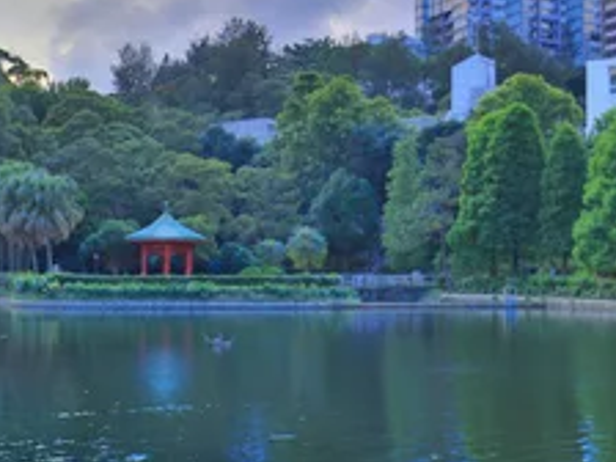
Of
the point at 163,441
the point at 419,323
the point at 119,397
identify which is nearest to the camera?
the point at 163,441

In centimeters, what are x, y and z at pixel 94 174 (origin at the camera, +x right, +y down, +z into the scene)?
(-1201, -317, 6224)

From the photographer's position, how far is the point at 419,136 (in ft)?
227

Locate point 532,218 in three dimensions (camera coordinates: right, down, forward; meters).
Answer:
(11.16, -0.61, 55.78)

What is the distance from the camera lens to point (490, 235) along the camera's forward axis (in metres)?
56.0

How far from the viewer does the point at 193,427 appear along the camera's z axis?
47.5 feet

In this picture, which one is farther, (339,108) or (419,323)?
(339,108)

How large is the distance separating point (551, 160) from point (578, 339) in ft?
83.3

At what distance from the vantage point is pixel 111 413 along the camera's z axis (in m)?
15.8

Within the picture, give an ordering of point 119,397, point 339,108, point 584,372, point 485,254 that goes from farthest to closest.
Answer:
point 339,108 → point 485,254 → point 584,372 → point 119,397

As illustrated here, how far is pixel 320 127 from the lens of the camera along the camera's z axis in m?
72.0

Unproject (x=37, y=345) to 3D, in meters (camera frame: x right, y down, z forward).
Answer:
(-6.98, 2.94, 28.39)

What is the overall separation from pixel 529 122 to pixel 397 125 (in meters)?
18.2

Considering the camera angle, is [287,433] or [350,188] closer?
[287,433]

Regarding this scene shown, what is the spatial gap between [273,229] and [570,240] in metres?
17.6

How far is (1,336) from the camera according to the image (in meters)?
31.3

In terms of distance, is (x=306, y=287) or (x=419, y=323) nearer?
(x=419, y=323)

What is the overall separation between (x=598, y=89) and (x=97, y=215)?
3304 cm

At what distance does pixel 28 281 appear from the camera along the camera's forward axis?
4894 centimetres

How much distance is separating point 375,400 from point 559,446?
466cm

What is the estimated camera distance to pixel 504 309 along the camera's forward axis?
1889 inches

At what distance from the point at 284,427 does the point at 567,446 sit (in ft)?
11.9

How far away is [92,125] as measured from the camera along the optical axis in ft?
229
